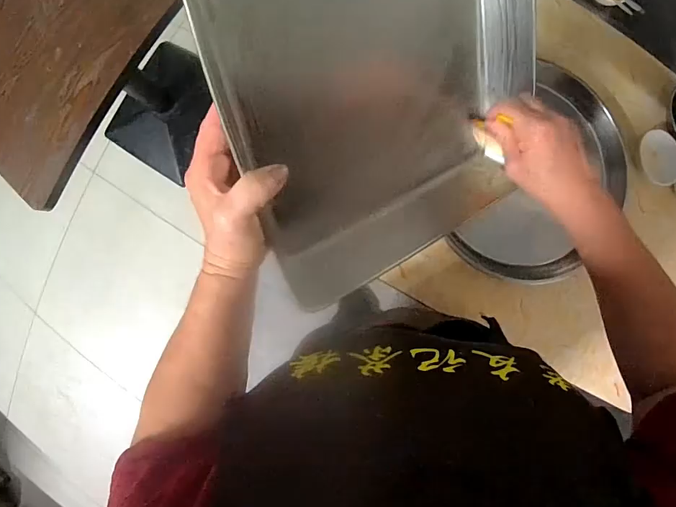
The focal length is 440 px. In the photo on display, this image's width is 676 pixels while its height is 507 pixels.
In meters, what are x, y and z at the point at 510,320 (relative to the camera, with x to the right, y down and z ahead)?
(0.308, 0.124, 0.746)

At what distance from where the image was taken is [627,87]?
0.706m

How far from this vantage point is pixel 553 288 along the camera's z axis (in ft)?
2.404

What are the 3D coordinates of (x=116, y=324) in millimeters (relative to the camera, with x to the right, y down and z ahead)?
(-741, 244, 1335)

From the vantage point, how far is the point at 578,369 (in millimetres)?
723

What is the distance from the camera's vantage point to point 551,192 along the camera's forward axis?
33.9cm

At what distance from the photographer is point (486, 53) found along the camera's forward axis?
419 millimetres

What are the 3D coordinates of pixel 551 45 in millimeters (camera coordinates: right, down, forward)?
(416, -403, 723)

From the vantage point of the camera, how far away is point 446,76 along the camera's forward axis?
0.433 meters

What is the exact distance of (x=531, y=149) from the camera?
344mm

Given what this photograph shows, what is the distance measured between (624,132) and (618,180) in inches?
3.72

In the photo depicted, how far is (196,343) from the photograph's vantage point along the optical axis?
0.337 meters

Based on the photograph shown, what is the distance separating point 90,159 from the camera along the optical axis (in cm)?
136.7
